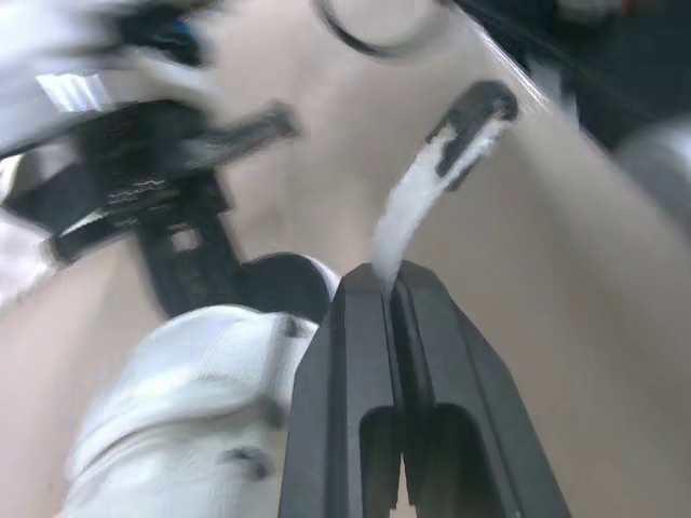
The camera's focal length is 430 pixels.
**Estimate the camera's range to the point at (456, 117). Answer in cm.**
7.2 cm

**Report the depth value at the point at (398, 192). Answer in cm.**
7.7 cm

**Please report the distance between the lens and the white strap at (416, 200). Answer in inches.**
2.9 in

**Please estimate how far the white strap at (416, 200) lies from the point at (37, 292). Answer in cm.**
33.1 cm

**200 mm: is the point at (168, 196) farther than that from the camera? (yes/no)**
No

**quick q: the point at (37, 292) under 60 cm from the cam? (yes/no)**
Yes

